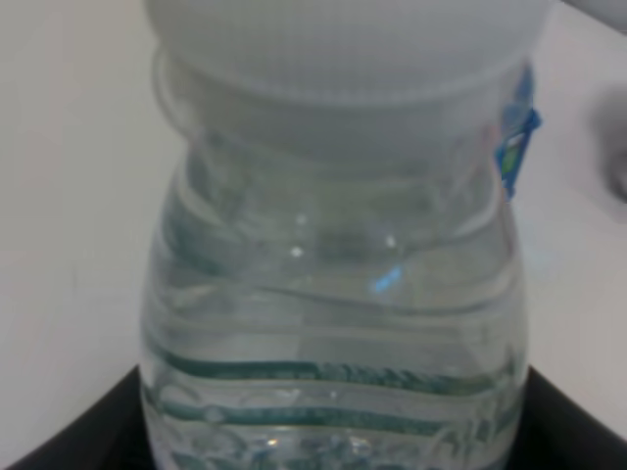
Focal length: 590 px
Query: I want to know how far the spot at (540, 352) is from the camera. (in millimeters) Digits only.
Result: 263
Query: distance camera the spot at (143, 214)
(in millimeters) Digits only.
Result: 315
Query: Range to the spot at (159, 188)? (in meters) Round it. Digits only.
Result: 0.33
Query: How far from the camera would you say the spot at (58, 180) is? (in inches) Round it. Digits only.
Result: 13
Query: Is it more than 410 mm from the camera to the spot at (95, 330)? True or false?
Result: false
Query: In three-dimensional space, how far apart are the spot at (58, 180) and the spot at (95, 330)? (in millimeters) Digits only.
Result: 104
